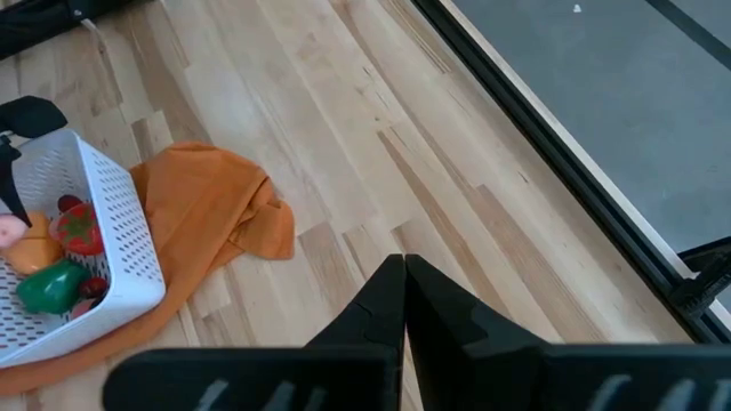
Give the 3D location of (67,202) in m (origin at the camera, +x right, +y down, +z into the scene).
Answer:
(-0.341, -0.003, 0.410)

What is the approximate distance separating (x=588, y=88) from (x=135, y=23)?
1.495 metres

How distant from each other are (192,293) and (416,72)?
0.366m

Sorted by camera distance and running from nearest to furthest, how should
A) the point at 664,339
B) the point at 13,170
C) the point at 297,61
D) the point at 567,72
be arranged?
the point at 664,339, the point at 13,170, the point at 297,61, the point at 567,72

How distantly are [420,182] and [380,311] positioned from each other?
34.8 cm

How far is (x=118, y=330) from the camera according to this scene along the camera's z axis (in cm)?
37.3

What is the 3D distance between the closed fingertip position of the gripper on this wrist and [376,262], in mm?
278

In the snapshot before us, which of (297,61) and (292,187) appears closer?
(292,187)

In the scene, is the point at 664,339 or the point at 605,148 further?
the point at 605,148

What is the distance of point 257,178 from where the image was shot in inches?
15.89

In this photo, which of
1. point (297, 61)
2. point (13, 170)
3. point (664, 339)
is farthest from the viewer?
point (297, 61)

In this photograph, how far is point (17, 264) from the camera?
14.70 inches

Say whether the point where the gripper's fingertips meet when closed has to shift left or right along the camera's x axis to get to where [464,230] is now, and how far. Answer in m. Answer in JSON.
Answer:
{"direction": "right", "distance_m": 0.085}

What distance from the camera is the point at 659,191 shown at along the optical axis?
1256mm

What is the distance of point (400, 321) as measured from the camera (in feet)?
0.219

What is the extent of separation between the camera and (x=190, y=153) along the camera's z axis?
15.78 inches

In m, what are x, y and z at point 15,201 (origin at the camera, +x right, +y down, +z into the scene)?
(-0.332, -0.004, 0.341)

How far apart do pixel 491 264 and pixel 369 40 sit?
327mm

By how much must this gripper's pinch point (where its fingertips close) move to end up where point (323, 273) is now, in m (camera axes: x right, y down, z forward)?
(-0.061, 0.052, 0.275)

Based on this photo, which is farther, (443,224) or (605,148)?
(605,148)

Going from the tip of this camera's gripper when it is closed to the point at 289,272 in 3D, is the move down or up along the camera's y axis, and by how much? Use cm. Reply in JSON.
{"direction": "down", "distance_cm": 5.1}

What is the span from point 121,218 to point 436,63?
0.395 m

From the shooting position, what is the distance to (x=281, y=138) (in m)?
0.449

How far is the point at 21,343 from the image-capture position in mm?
351

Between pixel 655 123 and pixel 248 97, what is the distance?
1.490 metres

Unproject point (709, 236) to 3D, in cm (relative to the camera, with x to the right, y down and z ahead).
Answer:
(109.2, 10.1, 118.6)

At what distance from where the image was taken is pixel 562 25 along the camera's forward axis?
1.552 m
